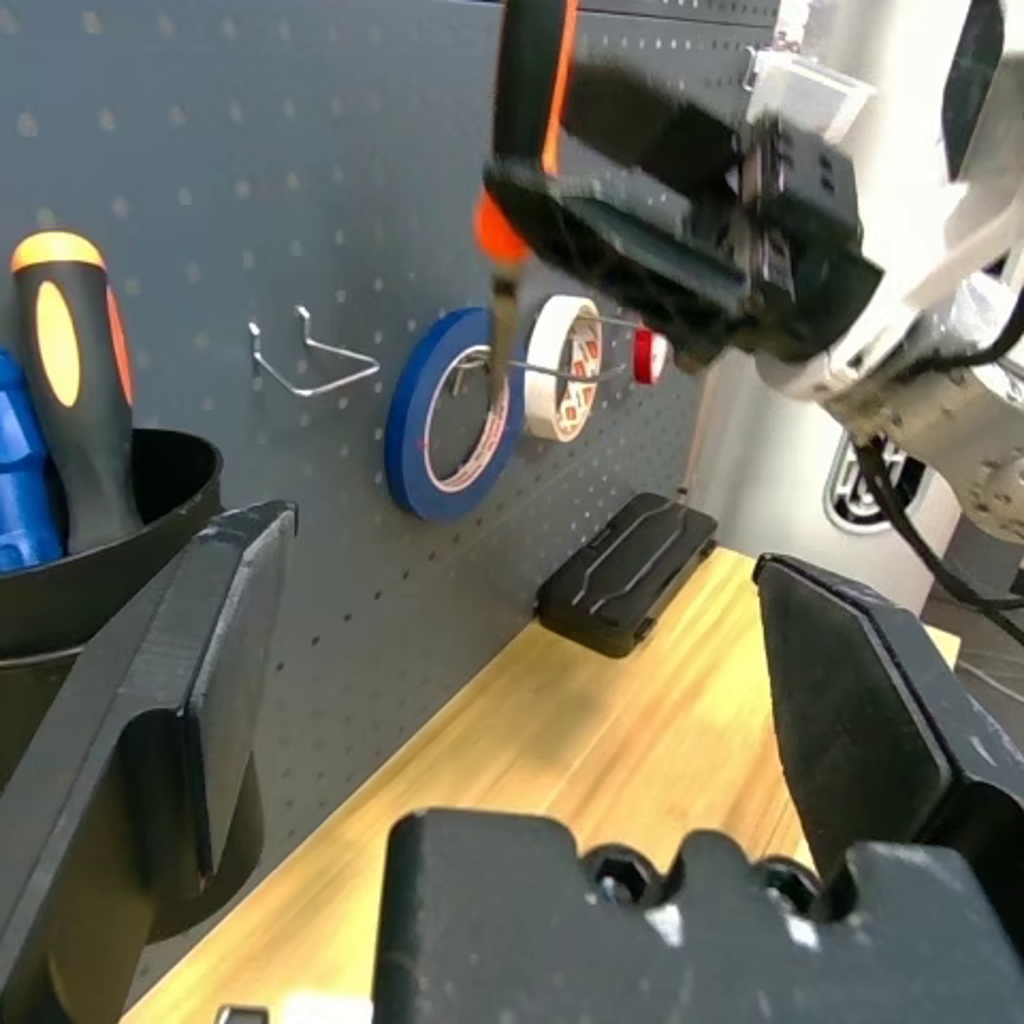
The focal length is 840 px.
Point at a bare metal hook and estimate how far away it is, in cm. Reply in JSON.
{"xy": [261, 363], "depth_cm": 32.6}
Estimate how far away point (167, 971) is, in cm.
41.8
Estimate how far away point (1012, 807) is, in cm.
7.5
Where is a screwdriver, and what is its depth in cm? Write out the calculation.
Location: (77, 363)
Edges: (50, 233), (112, 543)
Apparent span = sqrt((112 - 50)^2 + (543 - 233)^2) = 316 px
Actual span ≈ 8.5 cm
Depth = focal length * actual span / apparent span = 840 * 8.5 / 316 = 22.6 cm
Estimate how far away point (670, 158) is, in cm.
28.7
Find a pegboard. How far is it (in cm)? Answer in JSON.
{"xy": [261, 158], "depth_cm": 30.3}
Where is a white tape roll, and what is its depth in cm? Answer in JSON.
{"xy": [555, 404], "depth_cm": 50.5}
